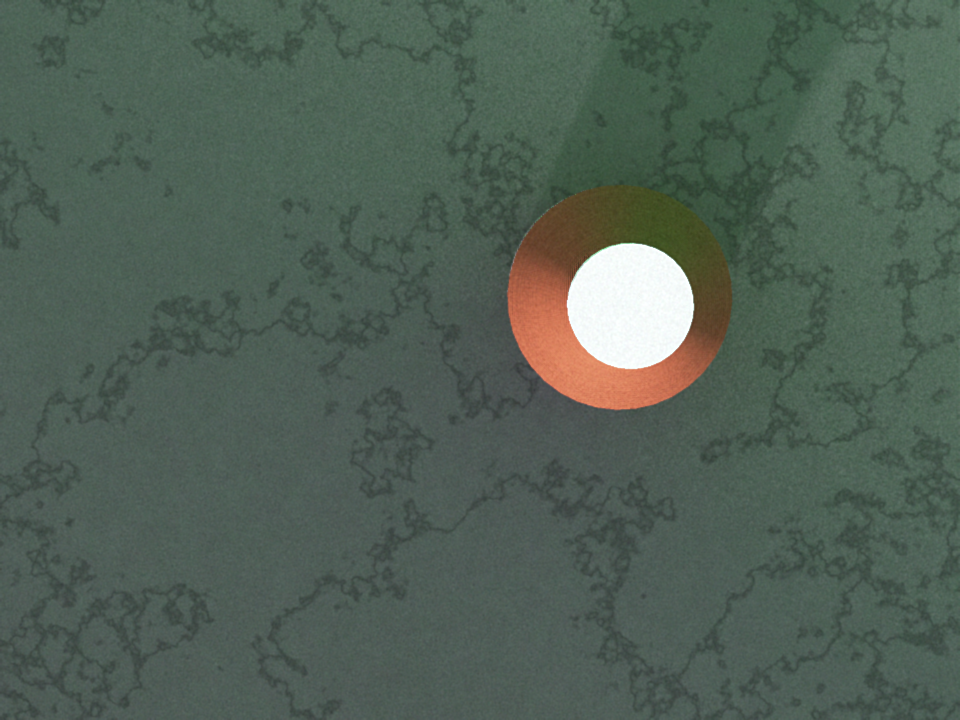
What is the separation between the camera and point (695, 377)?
3.002 ft

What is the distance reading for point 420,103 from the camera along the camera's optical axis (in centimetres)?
105.2

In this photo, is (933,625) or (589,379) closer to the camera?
(589,379)

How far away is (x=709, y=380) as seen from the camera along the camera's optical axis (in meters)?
1.055

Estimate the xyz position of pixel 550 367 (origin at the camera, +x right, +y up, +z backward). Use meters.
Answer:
(0.019, -0.002, -0.906)

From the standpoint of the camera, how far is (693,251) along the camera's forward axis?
0.894 m

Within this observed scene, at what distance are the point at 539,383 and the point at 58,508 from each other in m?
0.153

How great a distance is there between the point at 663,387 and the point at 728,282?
0.110ft

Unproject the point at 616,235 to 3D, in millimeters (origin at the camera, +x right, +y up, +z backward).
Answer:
(35, 32, -879)

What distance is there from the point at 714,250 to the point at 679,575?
176mm

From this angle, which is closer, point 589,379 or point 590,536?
point 589,379

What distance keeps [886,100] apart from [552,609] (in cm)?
18.7

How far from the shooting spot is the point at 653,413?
1.055 m

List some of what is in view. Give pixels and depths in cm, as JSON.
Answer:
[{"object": "bottle", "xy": [619, 296], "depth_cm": 82.3}]

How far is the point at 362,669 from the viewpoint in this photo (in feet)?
3.477

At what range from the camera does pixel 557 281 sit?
88.2cm

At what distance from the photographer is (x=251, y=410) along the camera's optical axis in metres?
1.057
